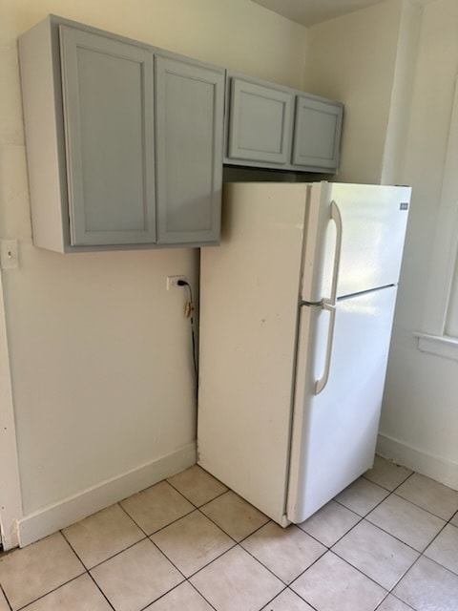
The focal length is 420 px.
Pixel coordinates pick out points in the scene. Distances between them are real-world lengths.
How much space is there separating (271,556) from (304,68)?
104 inches

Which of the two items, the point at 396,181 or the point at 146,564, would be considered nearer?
the point at 146,564

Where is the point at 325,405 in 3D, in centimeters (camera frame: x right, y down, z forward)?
(44, 46, 192)

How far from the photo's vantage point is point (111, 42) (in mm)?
1428

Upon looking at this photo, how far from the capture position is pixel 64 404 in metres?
1.90

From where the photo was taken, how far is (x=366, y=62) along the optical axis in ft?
7.37

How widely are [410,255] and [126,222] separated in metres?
1.63

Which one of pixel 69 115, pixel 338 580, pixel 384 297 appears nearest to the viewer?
pixel 69 115

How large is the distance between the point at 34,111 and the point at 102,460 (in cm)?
158

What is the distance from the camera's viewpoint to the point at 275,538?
197 centimetres

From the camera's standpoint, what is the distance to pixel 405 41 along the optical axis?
7.04ft

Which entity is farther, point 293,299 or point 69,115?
point 293,299

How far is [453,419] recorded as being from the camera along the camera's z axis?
2332 millimetres

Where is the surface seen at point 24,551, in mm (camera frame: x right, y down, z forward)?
(-899, 1079, 1849)

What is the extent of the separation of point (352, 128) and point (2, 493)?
8.20ft

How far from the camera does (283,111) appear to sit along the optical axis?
6.78 ft

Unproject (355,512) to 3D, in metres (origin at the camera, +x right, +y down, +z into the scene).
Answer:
(0.65, 1.06, 2.17)

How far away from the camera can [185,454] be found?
2.44 m

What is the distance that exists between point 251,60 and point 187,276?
1.20 metres

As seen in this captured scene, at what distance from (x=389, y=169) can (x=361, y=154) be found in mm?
178

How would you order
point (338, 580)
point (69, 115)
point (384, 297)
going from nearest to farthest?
1. point (69, 115)
2. point (338, 580)
3. point (384, 297)

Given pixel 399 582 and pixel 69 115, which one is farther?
pixel 399 582

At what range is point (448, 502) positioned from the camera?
2.25m
